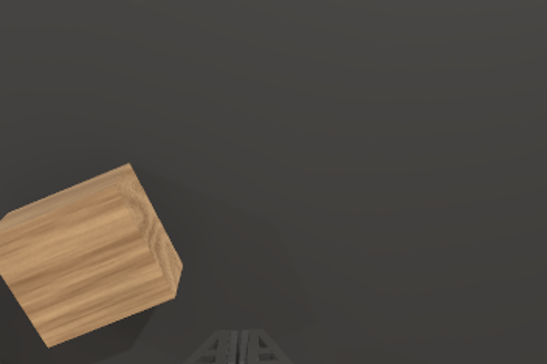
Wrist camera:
In this picture, the block at (86, 256) is left of the gripper or right? left
How big a vertical shift, in the gripper's own frame, aims the gripper at the block at (86, 256), in cm? Roughly is fine. Just the number. Count up as positive. 3
Is the spot at pixel (104, 178) left or right of the robot hand? left
For the spot at pixel (104, 178), give the up-or-down offset from the gripper's boresight in the wrist image. In cm, please. Roughly is fine. Just the number. Use signs: + is up. 5
